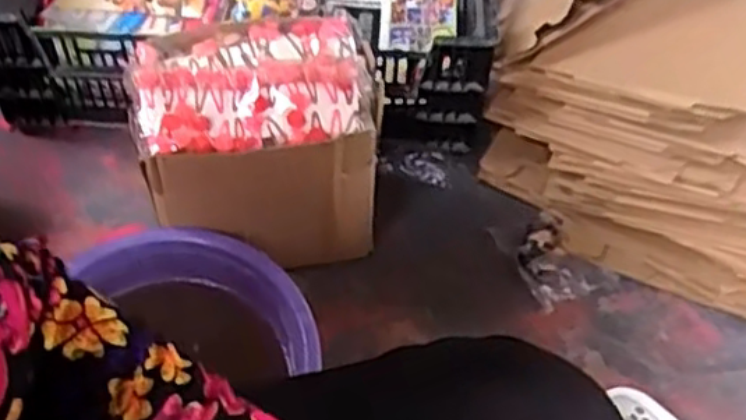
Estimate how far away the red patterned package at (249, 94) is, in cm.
82.8
